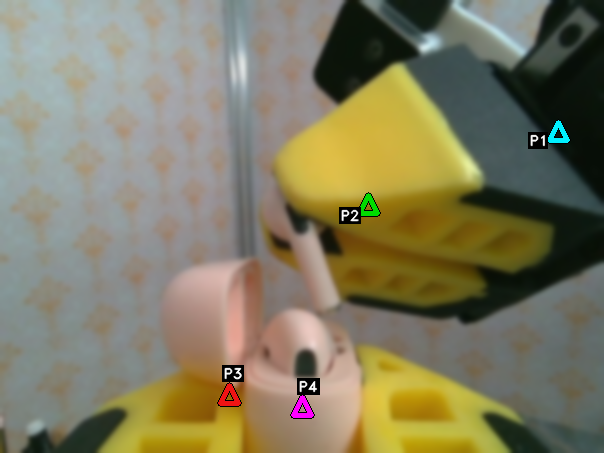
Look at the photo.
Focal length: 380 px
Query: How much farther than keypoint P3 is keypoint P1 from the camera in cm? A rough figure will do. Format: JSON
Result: {"value_cm": 4}
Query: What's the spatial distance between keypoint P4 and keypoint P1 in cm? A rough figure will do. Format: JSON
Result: {"value_cm": 10}
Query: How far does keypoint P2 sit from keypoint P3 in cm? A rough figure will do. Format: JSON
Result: {"value_cm": 4}
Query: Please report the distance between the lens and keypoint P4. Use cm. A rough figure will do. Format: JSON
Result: {"value_cm": 6}
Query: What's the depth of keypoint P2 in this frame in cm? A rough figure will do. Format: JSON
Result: {"value_cm": 7}
